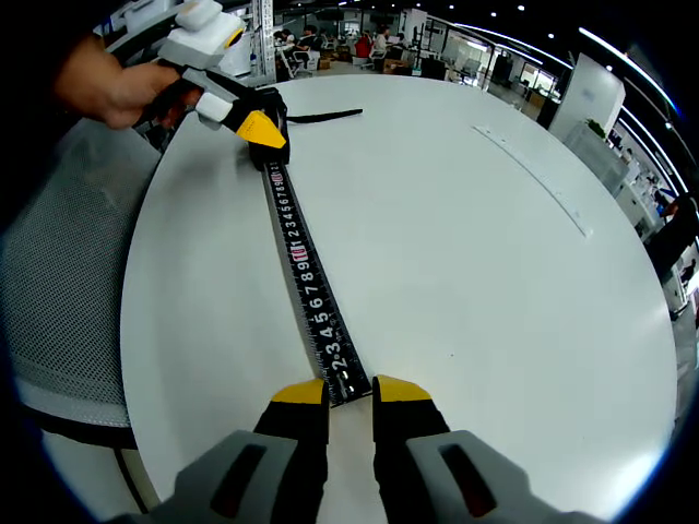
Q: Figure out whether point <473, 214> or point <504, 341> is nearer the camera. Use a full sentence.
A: When point <504, 341> and point <473, 214> are compared by distance to the camera, the closer is point <504, 341>.
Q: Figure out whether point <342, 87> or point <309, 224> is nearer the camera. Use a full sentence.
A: When point <309, 224> and point <342, 87> are compared by distance to the camera, the closer is point <309, 224>.
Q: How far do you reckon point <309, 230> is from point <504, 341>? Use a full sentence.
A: A straight line from point <309, 230> to point <504, 341> would be 176 mm long.
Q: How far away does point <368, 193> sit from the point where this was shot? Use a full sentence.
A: The estimated depth of point <368, 193> from the camera is 209 mm.
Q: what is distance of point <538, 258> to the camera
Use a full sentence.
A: The distance from the camera to point <538, 258> is 184 mm.
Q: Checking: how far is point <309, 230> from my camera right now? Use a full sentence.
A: From the lens, point <309, 230> is about 182 mm away.
